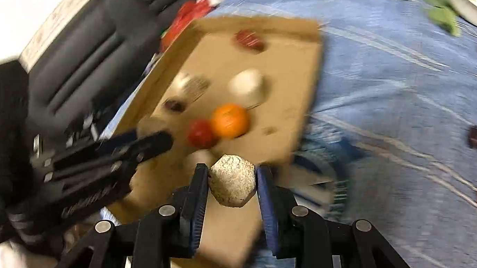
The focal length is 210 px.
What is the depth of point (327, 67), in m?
0.237
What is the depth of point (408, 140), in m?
0.158
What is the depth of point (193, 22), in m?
0.322
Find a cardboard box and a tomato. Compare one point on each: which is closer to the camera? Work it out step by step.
Cardboard box: at (207, 50), depth ≈ 32.2 cm
Tomato: at (201, 137), depth ≈ 21.6 cm
Comparison: 21.6 < 32.2
Closer: tomato
